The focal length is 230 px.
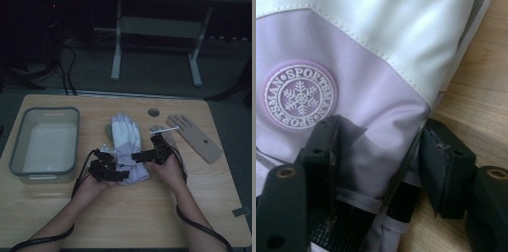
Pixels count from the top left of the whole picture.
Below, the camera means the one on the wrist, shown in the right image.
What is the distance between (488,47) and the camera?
11.9 centimetres

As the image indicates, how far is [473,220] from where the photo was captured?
71 mm

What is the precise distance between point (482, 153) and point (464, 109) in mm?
22

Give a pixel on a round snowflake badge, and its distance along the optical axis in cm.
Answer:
(300,96), 9.1 cm

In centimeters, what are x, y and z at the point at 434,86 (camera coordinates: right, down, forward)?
(1.9, -1.5, 8.9)

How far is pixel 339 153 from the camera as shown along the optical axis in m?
0.089

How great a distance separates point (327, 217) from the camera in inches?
3.04

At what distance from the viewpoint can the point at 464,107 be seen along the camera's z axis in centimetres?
11.5

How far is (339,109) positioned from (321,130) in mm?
15

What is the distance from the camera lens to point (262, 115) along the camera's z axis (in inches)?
3.67

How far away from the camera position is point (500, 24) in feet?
0.395

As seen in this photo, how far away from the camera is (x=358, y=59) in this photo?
8.8cm

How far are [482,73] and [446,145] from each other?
0.057 metres

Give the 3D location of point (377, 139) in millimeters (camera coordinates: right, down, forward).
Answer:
(-2, 5, 88)

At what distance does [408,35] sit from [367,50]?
0.016 meters
